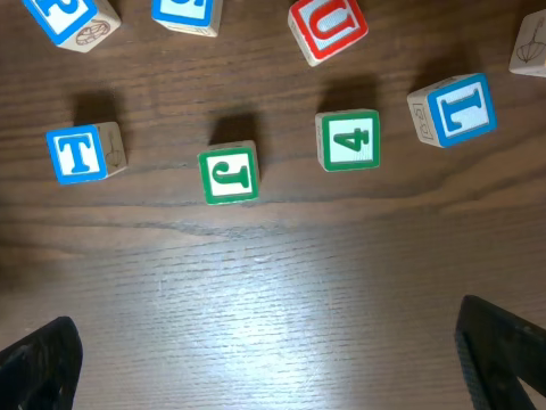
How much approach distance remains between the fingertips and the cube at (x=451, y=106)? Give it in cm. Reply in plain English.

Along where the gripper points, the separation between its tips and the cube at (x=451, y=106) is 12.2 cm.

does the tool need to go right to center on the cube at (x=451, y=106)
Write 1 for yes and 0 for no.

1

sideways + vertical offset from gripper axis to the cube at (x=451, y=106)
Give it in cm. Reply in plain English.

Aligning the claw with the cube at (x=451, y=106) in gripper coordinates takes 9.9 cm to the right and 3.8 cm up.

